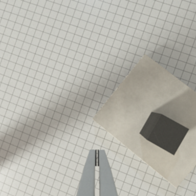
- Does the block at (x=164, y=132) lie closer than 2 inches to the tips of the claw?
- No.
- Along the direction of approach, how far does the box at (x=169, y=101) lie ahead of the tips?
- 12.3 centimeters.
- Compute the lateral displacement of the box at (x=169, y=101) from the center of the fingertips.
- 12.8 centimeters to the right.
